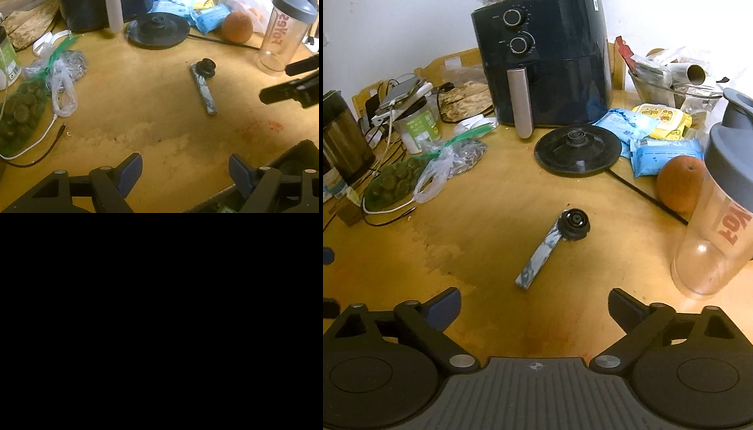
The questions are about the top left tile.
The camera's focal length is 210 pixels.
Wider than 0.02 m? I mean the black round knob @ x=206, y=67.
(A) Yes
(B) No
(A) Yes
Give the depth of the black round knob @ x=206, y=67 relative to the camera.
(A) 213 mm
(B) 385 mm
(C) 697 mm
(B) 385 mm
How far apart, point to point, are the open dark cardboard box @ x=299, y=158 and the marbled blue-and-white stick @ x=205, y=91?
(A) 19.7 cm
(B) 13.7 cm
(A) 19.7 cm
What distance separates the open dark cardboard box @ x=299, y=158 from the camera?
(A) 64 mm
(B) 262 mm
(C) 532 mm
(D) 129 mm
(B) 262 mm
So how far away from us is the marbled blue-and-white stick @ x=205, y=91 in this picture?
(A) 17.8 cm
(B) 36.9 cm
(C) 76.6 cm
(B) 36.9 cm
